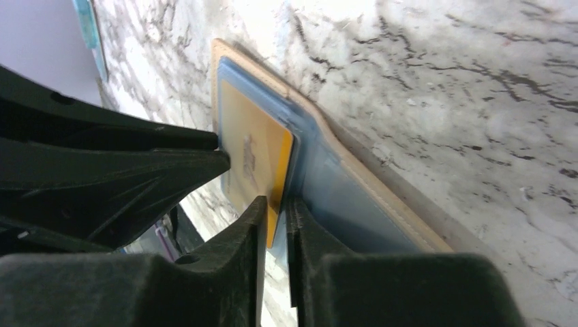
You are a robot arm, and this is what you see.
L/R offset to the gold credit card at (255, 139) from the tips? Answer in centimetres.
The sideways correction needed to align the end effector with the gold credit card at (255, 139) is 1.1 cm to the left.

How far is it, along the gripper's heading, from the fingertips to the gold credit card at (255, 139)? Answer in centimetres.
Along the gripper's pointing direction, the gold credit card at (255, 139) lies ahead of the fingertips by 2.3 cm.

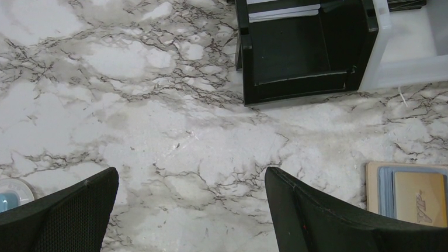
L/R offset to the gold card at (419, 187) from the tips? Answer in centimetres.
The sideways correction needed to align the end effector with the gold card at (419, 187) is 23.3 cm to the right.

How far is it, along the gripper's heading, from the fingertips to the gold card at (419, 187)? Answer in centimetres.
Along the gripper's pointing direction, the gold card at (419, 187) lies ahead of the fingertips by 4.7 cm.

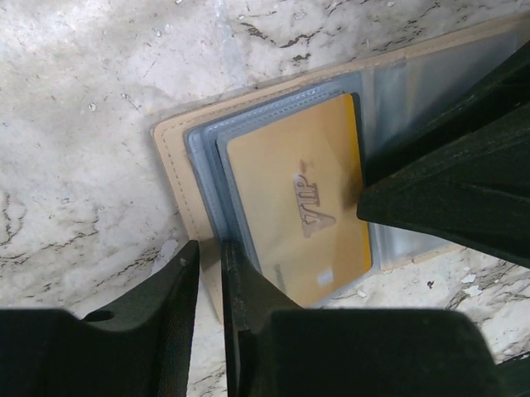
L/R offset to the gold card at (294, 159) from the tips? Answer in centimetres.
The sideways correction needed to align the end effector with the gold card at (294, 159) is 3.3 cm to the right.

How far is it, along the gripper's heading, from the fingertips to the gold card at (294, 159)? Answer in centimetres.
Along the gripper's pointing direction, the gold card at (294, 159) lies ahead of the fingertips by 1.9 cm.

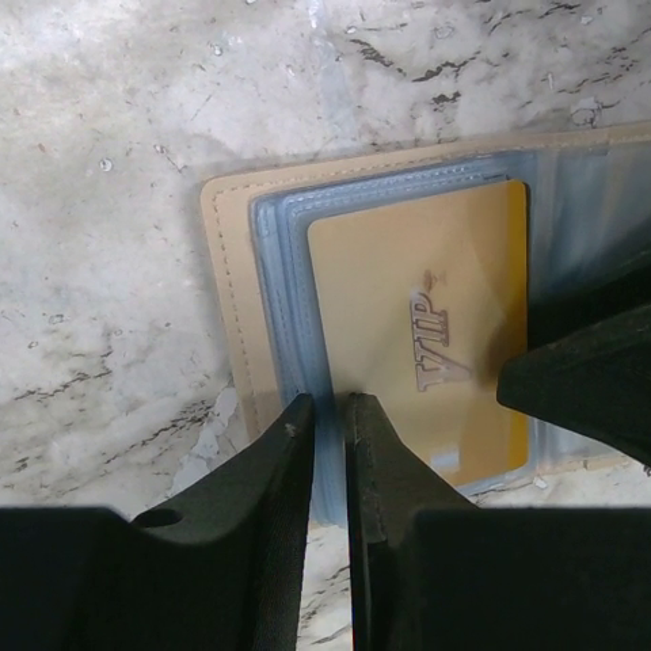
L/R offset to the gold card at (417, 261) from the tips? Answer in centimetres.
The sideways correction needed to align the end effector with the gold card at (417, 261) is 2.1 cm to the right.

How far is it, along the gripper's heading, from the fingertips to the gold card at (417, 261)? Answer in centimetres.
Along the gripper's pointing direction, the gold card at (417, 261) lies ahead of the fingertips by 2.4 cm.

